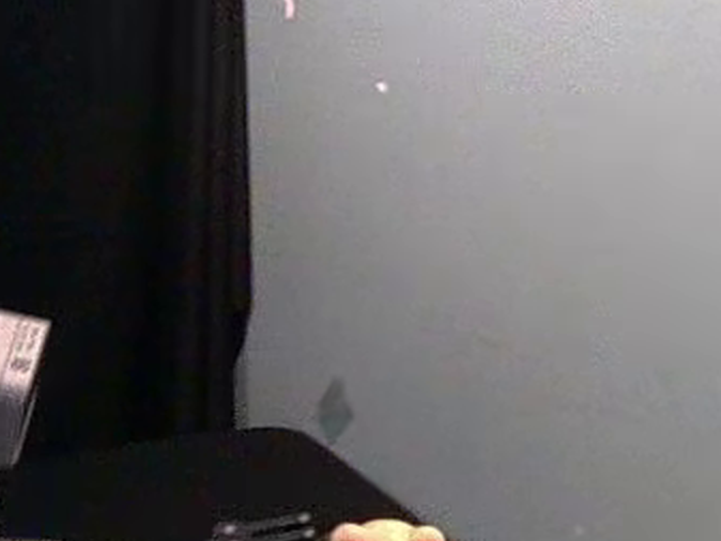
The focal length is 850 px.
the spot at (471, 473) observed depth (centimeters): 69
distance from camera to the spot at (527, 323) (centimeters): 63
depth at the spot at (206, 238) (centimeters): 98
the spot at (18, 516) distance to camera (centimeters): 71
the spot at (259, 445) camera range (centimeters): 87
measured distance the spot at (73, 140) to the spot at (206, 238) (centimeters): 18
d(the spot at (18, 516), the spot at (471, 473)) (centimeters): 39
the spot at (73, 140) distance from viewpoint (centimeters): 93
